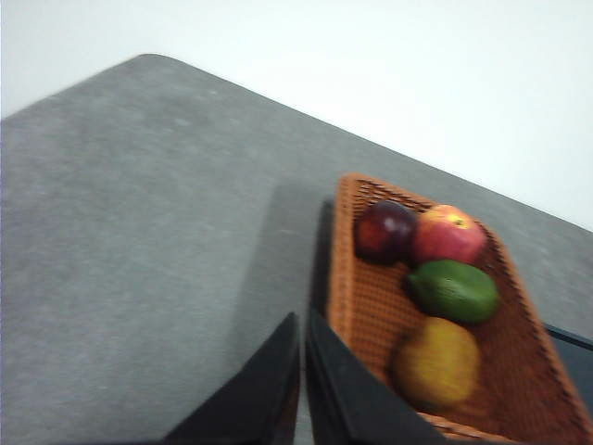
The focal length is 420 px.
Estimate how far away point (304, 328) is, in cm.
34.1
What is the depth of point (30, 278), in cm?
28.3
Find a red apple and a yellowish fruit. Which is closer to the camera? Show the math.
Red apple: at (448, 235), depth ≈ 40.9 cm
Yellowish fruit: at (437, 362), depth ≈ 29.4 cm
Depths: 29.4 < 40.9
Closer to the camera: yellowish fruit
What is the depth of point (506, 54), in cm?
66.1
